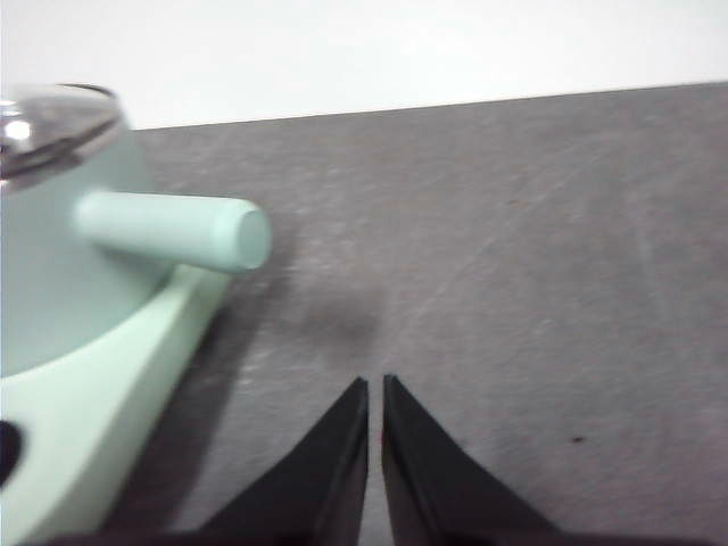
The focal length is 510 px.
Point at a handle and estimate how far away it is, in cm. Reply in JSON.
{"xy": [221, 233], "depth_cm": 19.6}
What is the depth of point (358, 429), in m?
0.097
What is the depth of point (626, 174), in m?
0.457
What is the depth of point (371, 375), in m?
0.290
